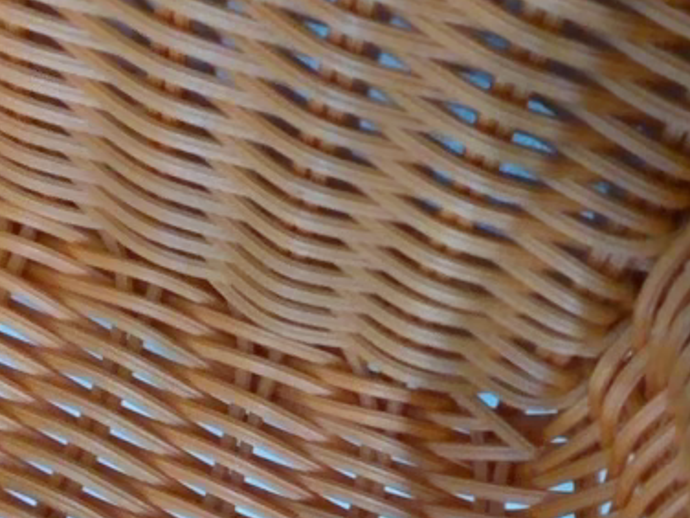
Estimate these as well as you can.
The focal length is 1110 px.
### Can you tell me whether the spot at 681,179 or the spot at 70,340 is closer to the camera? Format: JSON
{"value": "spot at 681,179"}

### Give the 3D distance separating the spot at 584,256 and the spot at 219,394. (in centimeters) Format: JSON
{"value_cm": 7.8}

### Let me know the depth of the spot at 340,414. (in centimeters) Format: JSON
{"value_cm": 21.7}

